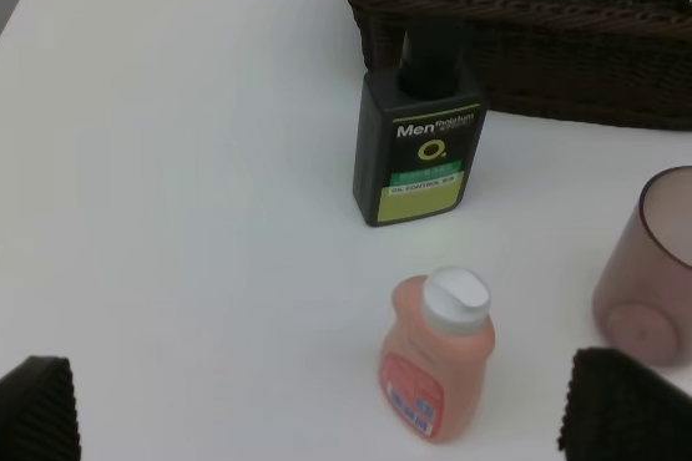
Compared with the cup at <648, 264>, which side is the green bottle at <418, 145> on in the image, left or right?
Left.
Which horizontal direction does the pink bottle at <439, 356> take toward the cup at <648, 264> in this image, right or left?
Right.
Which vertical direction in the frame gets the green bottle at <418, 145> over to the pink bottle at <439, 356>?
Down.
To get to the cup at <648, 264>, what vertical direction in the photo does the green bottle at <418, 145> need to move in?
Down.
